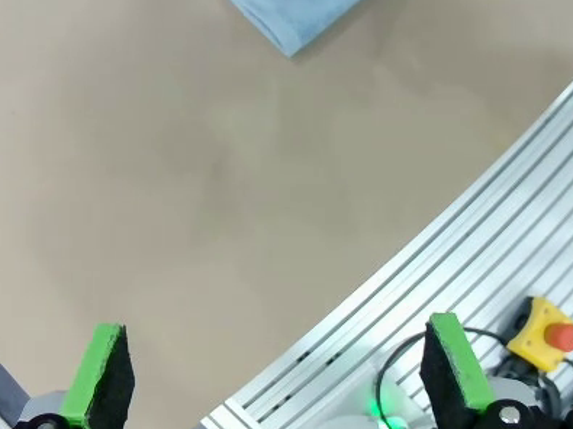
The range from the camera to the spot at pixel (189, 284) is 54.7 cm.
Measured from the camera, the spot at pixel (327, 309) is 54.7 cm away.
The vector from the spot at pixel (327, 309) to the spot at pixel (345, 425) has a length of 21.9 cm.
Of the spot at pixel (7, 415) and the spot at pixel (99, 78), the more distant from the viewpoint is the spot at pixel (7, 415).
The distance from the camera to the spot at pixel (379, 13) comes out to 52.6 cm.
The range from the camera to the spot at pixel (345, 425) is 66.3 cm.
